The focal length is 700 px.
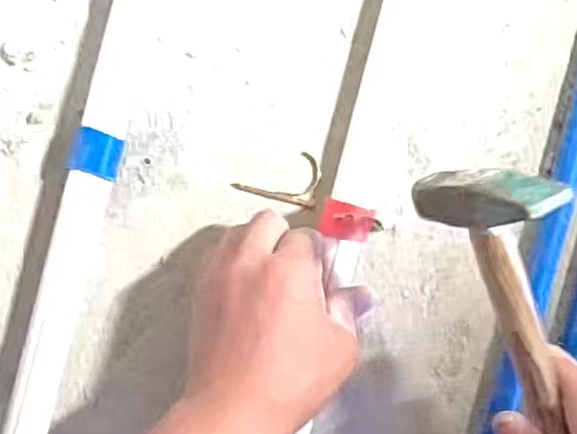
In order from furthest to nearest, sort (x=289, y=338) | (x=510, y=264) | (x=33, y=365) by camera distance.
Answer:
(x=33, y=365), (x=289, y=338), (x=510, y=264)

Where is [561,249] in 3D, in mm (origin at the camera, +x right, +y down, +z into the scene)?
(181, 22, 451)

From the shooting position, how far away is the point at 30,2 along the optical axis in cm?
46.3

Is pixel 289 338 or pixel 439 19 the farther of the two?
pixel 439 19

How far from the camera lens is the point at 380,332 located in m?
0.464

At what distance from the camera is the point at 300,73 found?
47.0 centimetres

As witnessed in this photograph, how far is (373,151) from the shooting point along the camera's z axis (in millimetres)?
460

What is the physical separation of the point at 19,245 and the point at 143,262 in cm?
7.7

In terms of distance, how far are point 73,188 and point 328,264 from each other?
15.9 cm

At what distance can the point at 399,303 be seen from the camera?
46.5 centimetres

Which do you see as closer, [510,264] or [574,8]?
[510,264]

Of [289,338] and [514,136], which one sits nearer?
[289,338]

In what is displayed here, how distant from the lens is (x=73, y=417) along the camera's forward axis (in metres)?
0.450

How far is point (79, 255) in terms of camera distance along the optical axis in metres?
0.445

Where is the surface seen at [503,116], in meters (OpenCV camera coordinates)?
(0.145, -0.067, 0.469)

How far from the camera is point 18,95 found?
1.522ft

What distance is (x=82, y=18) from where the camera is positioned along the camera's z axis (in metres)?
0.469

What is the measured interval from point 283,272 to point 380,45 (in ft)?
0.586

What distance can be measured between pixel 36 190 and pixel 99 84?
0.261ft

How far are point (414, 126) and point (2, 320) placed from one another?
0.293 metres

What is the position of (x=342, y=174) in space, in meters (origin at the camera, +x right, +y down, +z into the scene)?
(0.036, -0.026, 0.452)

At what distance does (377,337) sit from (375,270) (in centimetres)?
4.6

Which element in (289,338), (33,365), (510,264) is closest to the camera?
(510,264)
